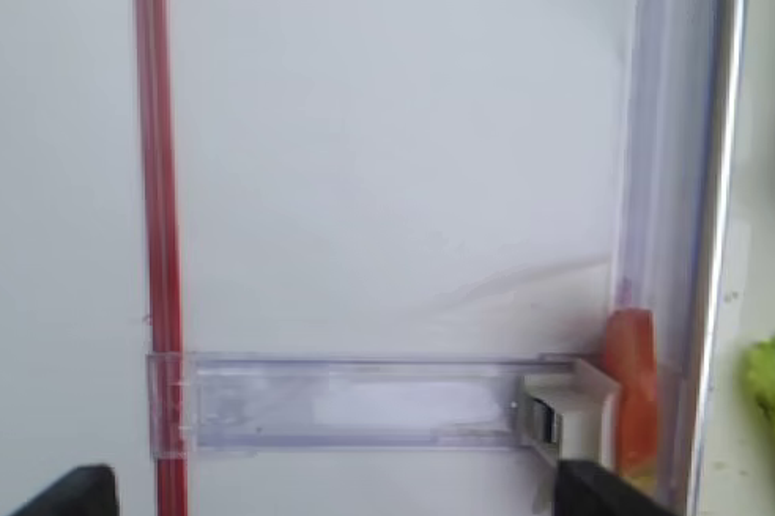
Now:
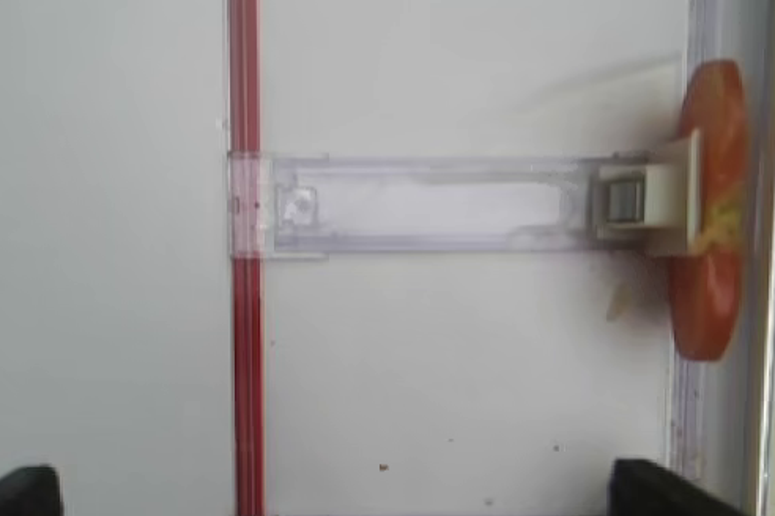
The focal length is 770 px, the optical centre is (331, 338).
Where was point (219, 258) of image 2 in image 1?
[141, 452]
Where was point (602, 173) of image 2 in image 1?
[527, 382]
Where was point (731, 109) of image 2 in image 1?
[641, 385]
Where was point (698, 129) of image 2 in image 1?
[612, 388]
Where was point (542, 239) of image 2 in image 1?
[468, 440]
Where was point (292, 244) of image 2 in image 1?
[216, 442]
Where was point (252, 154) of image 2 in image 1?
[174, 355]
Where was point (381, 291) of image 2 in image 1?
[307, 485]
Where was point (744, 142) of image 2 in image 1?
[652, 420]
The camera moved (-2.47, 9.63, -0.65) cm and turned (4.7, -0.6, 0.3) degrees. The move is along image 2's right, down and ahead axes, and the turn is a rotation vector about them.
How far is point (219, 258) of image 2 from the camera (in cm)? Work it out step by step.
In image 1: (141, 452)
Lens distortion: small
With the camera's turn undone = (141, 452) rotated by (-4.7, 0.6, -0.3) degrees = (147, 518)
Parallax in y = 518 − 258 = 260 px
Pixels from centre = 518 − 338 = 180 px
Depth = (focal length × move down − pixels from centre × move ahead) ÷ parallax = (770 × 9.63 − 180 × (-0.65)) ÷ 260 = (7415.1 − (-117)) ÷ 260 = 7532.1 ÷ 260 = 29.0 cm
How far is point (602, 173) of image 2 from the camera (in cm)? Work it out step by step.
In image 1: (527, 382)
Lens distortion: small
With the camera's turn undone = (527, 382) rotated by (-4.7, 0.6, -0.3) degrees = (538, 445)
Parallax in y = 445 − 173 = 272 px
Pixels from centre = 445 − 338 = 107 px
Depth = (focal length × move down − pixels from centre × move ahead) ÷ parallax = (770 × 9.63 − 107 × (-0.65)) ÷ 272 = (7415.1 − (-69.55)) ÷ 272 = 7484.65 ÷ 272 = 27.5 cm
